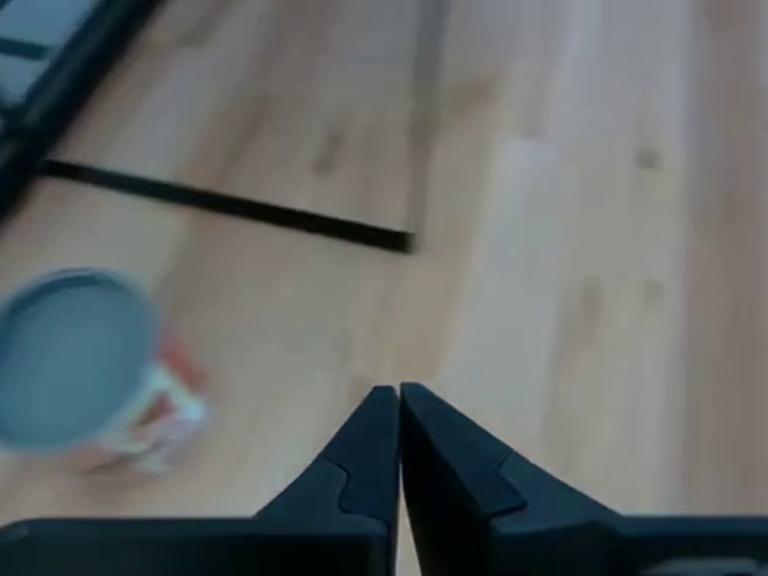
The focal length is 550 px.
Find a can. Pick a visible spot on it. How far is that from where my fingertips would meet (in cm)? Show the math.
Where the fingertips would meet: at (395, 409), depth ~ 11.0 cm
Can: at (84, 377), depth ~ 18.2 cm
Forward = object depth - fingertip depth = 18.2 - 11.0 = 7.2 cm
Right of the fingertips ~ -9.6 cm
Down from the fingertips ~ 0.2 cm
Total distance = sqrt(forward**2 + right**2 + down**2) = sqrt(7.2**2 + (-9.6)**2 + 0.2**2) = 12.0 cm
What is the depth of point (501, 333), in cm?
23.2
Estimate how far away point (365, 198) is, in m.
0.269
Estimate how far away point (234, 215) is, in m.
0.268
